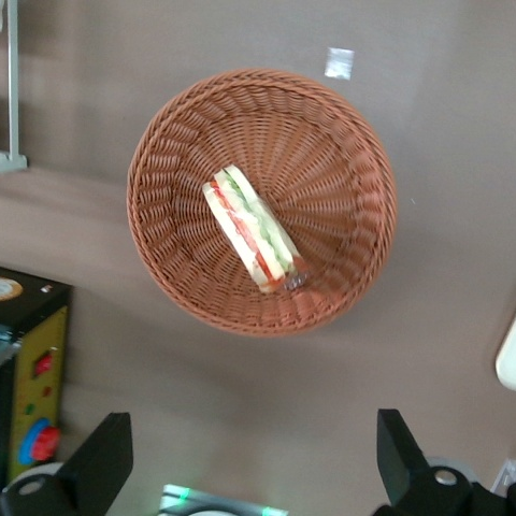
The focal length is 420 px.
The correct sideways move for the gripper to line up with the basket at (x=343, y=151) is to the right.
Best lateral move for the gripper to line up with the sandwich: left.
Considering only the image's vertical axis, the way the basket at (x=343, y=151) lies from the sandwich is up.
